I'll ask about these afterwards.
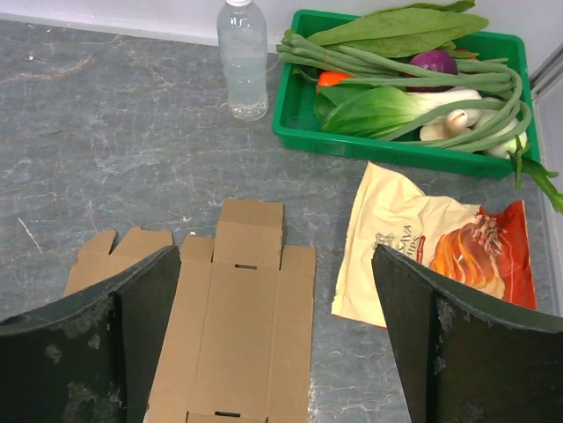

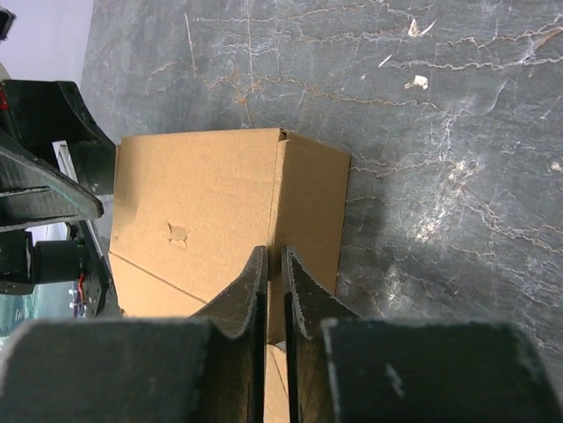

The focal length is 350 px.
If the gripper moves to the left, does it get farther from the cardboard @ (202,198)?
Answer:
no
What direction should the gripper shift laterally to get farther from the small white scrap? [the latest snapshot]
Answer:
left
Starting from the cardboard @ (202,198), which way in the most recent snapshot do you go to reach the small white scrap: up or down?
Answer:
up
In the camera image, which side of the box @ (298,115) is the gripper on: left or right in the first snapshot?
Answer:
left
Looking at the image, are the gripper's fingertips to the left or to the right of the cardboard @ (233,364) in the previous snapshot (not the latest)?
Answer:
right
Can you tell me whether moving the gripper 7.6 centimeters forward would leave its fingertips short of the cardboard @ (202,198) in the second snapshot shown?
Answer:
no
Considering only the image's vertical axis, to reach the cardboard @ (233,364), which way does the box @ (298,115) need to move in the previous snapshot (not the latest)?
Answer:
down
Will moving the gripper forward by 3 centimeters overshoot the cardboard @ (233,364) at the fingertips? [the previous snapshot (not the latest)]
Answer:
no
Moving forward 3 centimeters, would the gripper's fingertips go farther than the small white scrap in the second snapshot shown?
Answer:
no
